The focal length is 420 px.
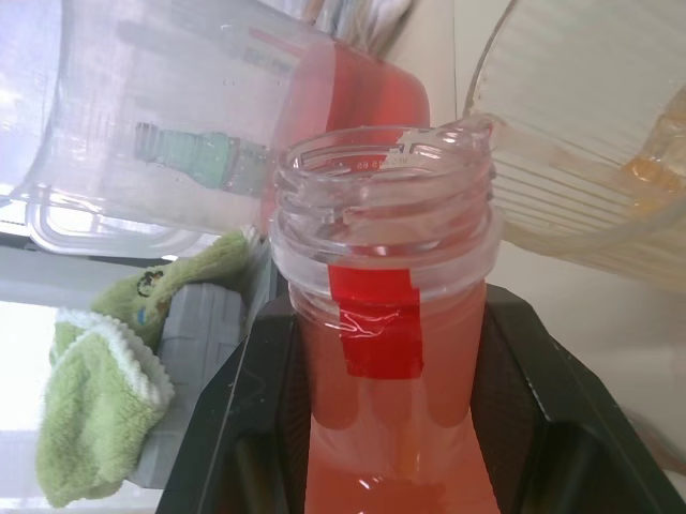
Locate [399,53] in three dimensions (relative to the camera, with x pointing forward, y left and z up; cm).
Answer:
(35.5, -4.7, 17.4)

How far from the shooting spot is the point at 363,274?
0.061m

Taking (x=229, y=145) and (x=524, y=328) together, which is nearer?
(x=524, y=328)

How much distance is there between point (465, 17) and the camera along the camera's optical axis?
279 mm

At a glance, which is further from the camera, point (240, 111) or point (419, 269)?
point (240, 111)

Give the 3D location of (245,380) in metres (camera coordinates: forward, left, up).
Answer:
(0.063, 0.014, -0.018)

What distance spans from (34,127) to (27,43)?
1.56 inches

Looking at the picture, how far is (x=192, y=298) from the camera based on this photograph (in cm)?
26.1

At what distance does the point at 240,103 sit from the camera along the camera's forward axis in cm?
24.4

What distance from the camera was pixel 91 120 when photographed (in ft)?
0.725

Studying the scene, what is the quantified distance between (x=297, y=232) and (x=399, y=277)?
0.017 metres

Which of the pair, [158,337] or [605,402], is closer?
[605,402]

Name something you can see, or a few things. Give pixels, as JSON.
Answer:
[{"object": "juice bottle", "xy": [381, 235]}]

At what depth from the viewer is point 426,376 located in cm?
6.9

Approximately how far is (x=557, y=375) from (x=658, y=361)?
10.8cm

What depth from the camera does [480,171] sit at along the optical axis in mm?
64

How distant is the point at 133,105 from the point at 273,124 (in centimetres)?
7.6

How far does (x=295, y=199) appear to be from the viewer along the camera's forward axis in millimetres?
66
